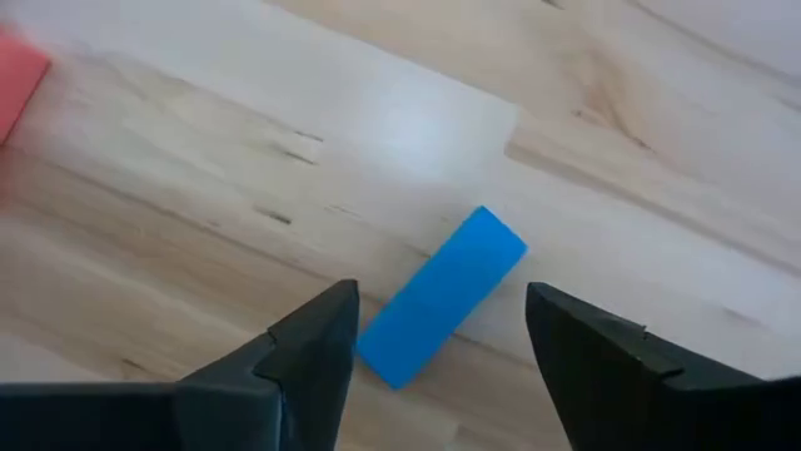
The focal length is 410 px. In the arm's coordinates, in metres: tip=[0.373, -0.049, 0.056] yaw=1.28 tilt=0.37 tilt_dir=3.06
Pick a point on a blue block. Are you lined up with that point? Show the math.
Blue block: at (459, 276)
Going straight down, the gripper lands at: (443, 275)
Error right in the picture ≈ 0.006 m
Error up in the picture ≈ 0.000 m
Picture right, in the arm's axes = (cos(yaw), sin(yaw)) = (cos(1.28), sin(1.28)) = (0.287, 0.958)
Picture up, in the arm's axes = (-sin(yaw), cos(yaw)) = (-0.958, 0.287)
Move = error right × picture right + error up × picture up = 0.006 × (0.287, 0.958) + 0.000 × (-0.958, 0.287) = (0.002, 0.006) m
New position = tip + move = (0.373, -0.049) + (0.002, 0.006) = (0.375, -0.043) m
Length of the move = √(0.002² + 0.006²) = 0.006 m
Lined up (within 0.02 m)? 0.006 < 0.02, so yes
